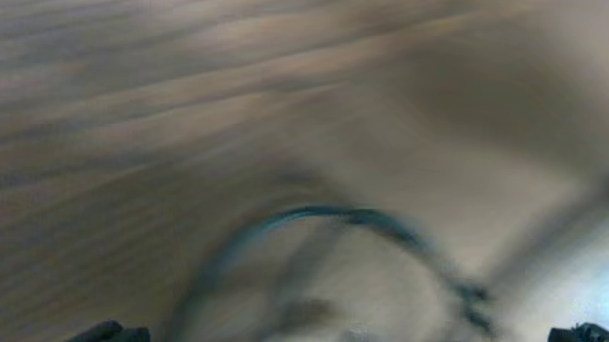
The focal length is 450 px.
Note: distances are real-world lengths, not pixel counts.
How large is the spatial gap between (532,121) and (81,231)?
0.270 meters

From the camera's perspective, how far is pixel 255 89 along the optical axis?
228 millimetres

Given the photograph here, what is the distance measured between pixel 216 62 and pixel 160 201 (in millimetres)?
76

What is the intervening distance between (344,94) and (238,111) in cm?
6.0

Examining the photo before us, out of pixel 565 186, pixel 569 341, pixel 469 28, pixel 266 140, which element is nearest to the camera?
pixel 569 341

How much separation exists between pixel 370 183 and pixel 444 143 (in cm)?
5.9

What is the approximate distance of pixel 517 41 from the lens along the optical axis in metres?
0.315

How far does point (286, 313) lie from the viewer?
192mm

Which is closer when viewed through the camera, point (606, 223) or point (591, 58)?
point (606, 223)

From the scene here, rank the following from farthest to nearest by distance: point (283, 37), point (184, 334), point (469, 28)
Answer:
1. point (469, 28)
2. point (283, 37)
3. point (184, 334)

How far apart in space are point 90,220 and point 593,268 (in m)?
0.281

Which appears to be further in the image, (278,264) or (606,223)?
(606,223)

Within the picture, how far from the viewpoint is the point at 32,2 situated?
207 mm

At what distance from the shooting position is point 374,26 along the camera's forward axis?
0.271 m

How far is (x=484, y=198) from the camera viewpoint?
0.827 ft

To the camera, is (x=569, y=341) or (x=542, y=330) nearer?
(x=569, y=341)

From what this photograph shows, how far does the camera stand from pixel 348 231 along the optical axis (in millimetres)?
216

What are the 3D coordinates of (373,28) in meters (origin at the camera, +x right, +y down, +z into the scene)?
(0.042, -0.086, 0.270)

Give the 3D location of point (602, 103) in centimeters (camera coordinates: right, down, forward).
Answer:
(23.1, -5.3, 32.5)

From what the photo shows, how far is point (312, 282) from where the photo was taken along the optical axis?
20.1 cm

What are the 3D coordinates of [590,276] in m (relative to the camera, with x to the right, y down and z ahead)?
(0.179, 0.066, 0.258)

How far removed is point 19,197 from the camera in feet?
0.582

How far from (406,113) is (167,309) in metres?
0.162
